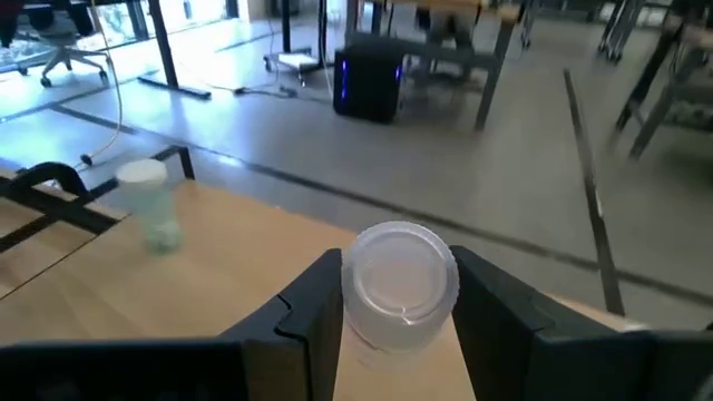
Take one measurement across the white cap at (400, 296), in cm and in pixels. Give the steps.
True size ≈ 3.4 cm
Edge pixels: (400, 222), (400, 352)
Size in the image = 352 − 222 = 130 px
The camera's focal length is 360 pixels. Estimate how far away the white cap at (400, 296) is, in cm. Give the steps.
Depth = focal length × true size / size in the image = 360 × 3.4 / 130 = 9.4 cm
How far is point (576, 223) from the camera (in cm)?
197.4
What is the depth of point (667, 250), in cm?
184.9
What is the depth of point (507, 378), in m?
0.068
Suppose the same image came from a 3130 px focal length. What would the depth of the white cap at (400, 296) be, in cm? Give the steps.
Depth = focal length × true size / size in the image = 3130 × 3.4 / 130 = 81.9 cm
